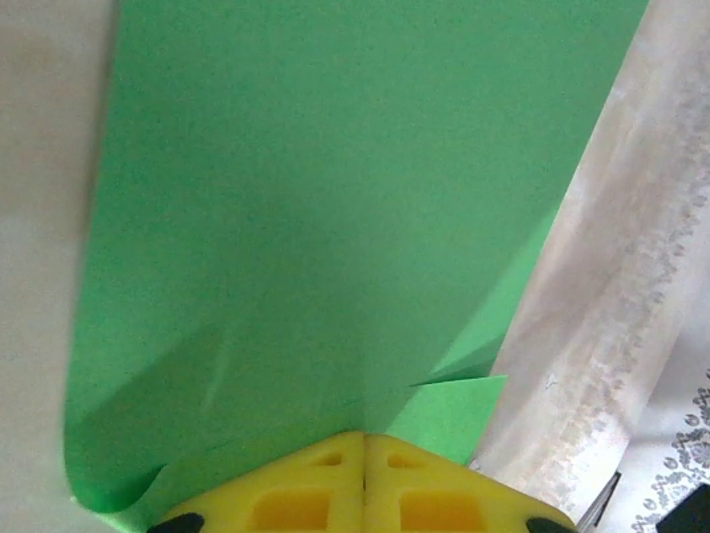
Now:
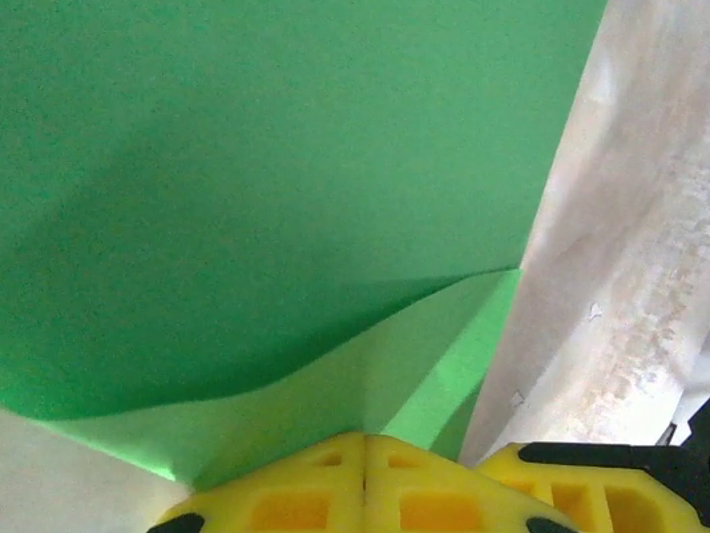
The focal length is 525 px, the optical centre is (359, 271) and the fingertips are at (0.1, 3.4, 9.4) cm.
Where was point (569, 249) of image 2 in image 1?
[535, 325]
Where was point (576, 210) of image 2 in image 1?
[543, 291]
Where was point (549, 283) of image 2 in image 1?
[514, 356]
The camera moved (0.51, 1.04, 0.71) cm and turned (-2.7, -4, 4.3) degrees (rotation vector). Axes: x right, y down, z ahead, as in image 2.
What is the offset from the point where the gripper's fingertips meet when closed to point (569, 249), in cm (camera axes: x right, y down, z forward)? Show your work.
Same point in image 1: (535, 325)
Lens distortion: small
Without the rotation = (535, 325) rotated by (2.7, 4, -4.3) degrees = (579, 286)
Parallax in y = 286 - 249 = 37 px
Pixels from centre = 286 - 271 = 15 px
Depth = (focal length × move down - pixels from centre × move ahead) / parallax = (525 × 1.04 - 15 × 0.71) / 37 = (546 - 10.65) / 37 = 535.35 / 37 = 14.5 cm
Right of the camera = (x - centre x) × depth / focal length = (569 - 359) × 14.5 / 525 = 5.8 cm
Down from the camera = (y - centre y) × depth / focal length = (249 - 271) × 14.5 / 525 = -0.6 cm
Offset = (right, down, depth) - fingertips = (5.8, -0.6, 14.5) - (0.1, 3.4, 9.4) = (5.7, -4.0, 5.1) cm
Between the fingers? no
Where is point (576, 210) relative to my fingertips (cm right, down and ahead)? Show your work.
Same point in image 1: (543, 291)
Lens distortion: small
Without the rotation = (543, 291) rotated by (2.7, 4, -4.3) degrees = (585, 251)
Parallax in y = 251 - 210 = 41 px
Pixels from centre = 251 - 271 = -20 px
Depth = (focal length × move down - pixels from centre × move ahead) / parallax = (525 × 1.04 - (-20) × 0.71) / 41 = (546 - (-14.2)) / 41 = 560.2 / 41 = 13.7 cm
Right of the camera = (x - centre x) × depth / focal length = (576 - 359) × 13.7 / 525 = 5.7 cm
Down from the camera = (y - centre y) × depth / focal length = (210 - 271) × 13.7 / 525 = -1.6 cm
Offset = (right, down, depth) - fingertips = (5.7, -1.6, 13.7) - (0.1, 3.4, 9.4) = (5.6, -5.0, 4.3) cm
Between the fingers? no
